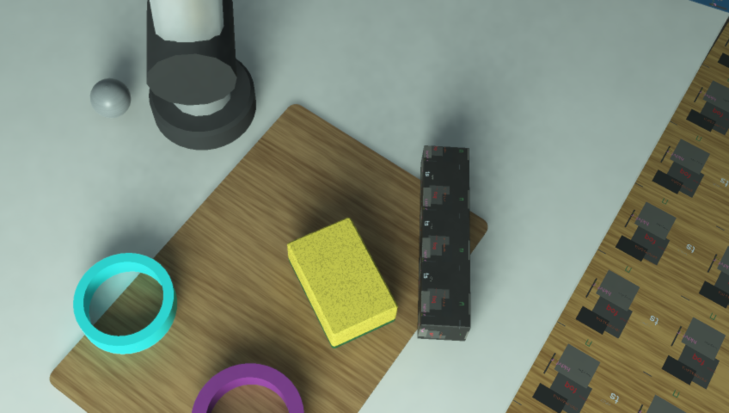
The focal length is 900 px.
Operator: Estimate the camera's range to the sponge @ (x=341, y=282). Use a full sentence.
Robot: The distance from the camera to the sponge @ (x=341, y=282) comes out to 86.9 cm.
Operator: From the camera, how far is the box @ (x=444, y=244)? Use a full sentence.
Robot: From the viewpoint of this photo, the box @ (x=444, y=244) is 89.1 cm away.
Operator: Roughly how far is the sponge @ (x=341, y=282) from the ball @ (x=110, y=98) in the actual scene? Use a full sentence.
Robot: Measured in 3D, the distance from the sponge @ (x=341, y=282) to the ball @ (x=110, y=98) is 32.1 cm.
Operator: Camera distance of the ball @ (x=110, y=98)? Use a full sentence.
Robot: The camera is separated from the ball @ (x=110, y=98) by 95.5 cm.
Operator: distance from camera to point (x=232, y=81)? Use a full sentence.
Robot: Point (x=232, y=81) is at a depth of 88.1 cm.
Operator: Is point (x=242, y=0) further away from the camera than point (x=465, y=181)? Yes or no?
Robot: yes
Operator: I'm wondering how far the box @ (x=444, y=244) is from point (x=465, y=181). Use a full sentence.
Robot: Between point (x=465, y=181) and the box @ (x=444, y=244), the distance is 7.6 cm.
